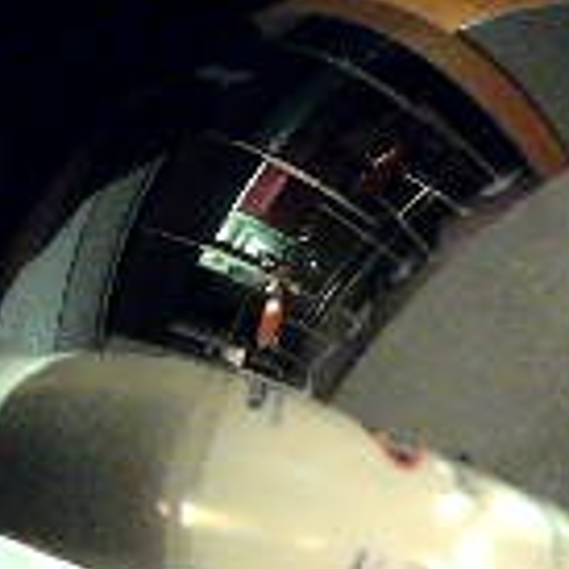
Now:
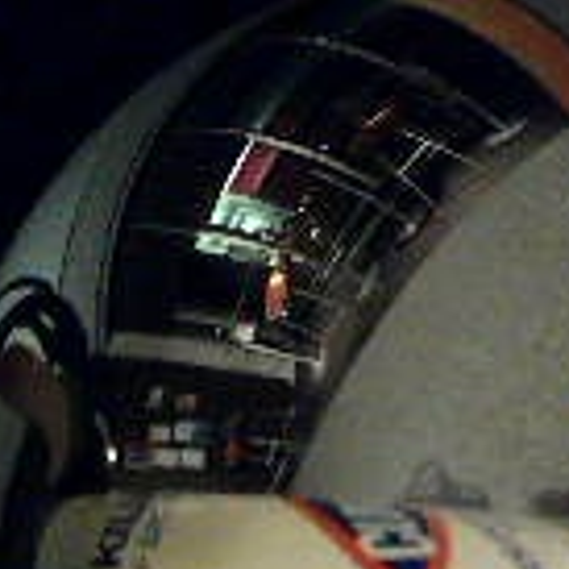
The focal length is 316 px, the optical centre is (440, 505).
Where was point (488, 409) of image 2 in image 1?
[444, 425]
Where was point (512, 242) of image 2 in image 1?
[476, 291]
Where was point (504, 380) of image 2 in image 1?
[458, 402]
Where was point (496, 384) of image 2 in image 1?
[451, 405]
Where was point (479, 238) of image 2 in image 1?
[451, 286]
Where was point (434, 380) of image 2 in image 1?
[404, 402]
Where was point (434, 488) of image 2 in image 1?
hidden
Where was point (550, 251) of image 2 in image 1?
[503, 299]
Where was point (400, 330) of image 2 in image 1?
[380, 360]
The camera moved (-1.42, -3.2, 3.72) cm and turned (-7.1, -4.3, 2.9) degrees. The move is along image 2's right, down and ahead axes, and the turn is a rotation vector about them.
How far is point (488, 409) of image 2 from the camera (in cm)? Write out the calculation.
Same point in image 1: (444, 425)
Lens distortion: small
Without the rotation = (444, 425) rotated by (7.1, 4.3, -2.9) degrees = (463, 381)
Shift in y = 381 - 409 = -28 px
Pixels from centre = 381 - 505 = -124 px
Depth = (focal length * move down - pixels from centre * move ahead) / shift = (316 * (-3.2) - (-124) * 3.72) / (-28) = (-1011.2 - (-461.28)) / (-28) = -549.92 / (-28) = 19.6 cm
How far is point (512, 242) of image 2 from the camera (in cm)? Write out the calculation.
Same point in image 1: (476, 291)
Lens distortion: too large to triangulate
Depth ~ 18.4 cm
